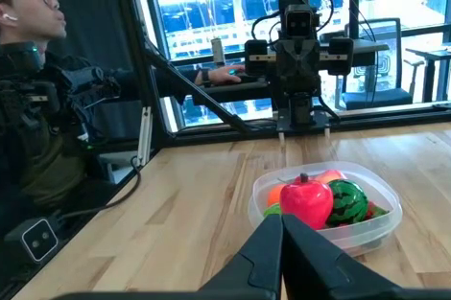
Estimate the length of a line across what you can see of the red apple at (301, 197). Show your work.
Physical size ≈ 5.6 cm
Opposite edges: (283, 188), (331, 212)
Size in the image = √((331 - 283)² + (212 - 188)²) = 54 px
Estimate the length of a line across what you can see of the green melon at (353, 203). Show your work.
Physical size ≈ 4.0 cm
Opposite edges: (334, 203), (368, 203)
Size in the image = 368 - 334 = 34 px
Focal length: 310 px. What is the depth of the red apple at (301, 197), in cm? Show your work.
Distance from the camera = focal length × physical size / size in the image = 310 × 5.6 / 54 = 32.1 cm
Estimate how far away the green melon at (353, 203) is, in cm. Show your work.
Distance from the camera = focal length × physical size / size in the image = 310 × 4.0 / 34 = 36.5 cm
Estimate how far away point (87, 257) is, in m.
0.410
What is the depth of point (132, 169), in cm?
68.4
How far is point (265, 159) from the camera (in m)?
0.645
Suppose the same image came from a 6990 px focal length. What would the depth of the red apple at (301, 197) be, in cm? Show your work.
Distance from the camera = focal length × physical size / size in the image = 6990 × 5.6 / 54 = 724.9 cm
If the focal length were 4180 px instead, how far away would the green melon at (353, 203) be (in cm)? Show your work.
Distance from the camera = focal length × physical size / size in the image = 4180 × 4.0 / 34 = 491.8 cm
